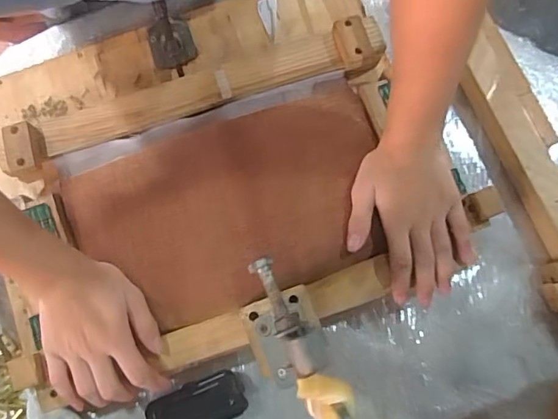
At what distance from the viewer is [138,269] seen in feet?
1.624

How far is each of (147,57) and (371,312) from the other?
1.414 ft

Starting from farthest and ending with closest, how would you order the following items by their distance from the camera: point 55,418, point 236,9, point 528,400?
point 236,9 → point 528,400 → point 55,418

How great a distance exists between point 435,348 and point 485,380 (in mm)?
66

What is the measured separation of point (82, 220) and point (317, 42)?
1.144 ft

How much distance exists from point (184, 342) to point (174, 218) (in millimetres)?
132

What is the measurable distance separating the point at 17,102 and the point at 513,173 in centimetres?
62.6

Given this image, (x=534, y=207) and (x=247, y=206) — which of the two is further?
(x=534, y=207)

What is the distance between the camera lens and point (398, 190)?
0.497 metres

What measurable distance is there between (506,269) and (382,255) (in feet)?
0.563

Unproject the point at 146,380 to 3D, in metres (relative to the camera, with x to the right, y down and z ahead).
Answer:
(-0.132, 0.170, 0.462)

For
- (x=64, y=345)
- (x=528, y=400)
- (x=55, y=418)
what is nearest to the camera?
(x=64, y=345)

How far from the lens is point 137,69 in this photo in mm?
606

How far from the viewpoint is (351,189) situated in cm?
52.5

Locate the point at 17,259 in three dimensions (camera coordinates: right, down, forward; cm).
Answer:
(-22.5, 4.3, 39.4)

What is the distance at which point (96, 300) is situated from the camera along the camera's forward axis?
1.489 feet

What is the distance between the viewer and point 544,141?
587mm

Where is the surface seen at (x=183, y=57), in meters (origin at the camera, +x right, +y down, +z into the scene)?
(-0.123, -0.195, 0.600)

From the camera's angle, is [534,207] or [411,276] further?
[534,207]

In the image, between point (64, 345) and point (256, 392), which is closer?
point (64, 345)

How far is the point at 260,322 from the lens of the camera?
1.482ft

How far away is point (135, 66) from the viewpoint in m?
0.607

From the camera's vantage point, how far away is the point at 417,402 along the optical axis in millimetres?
560
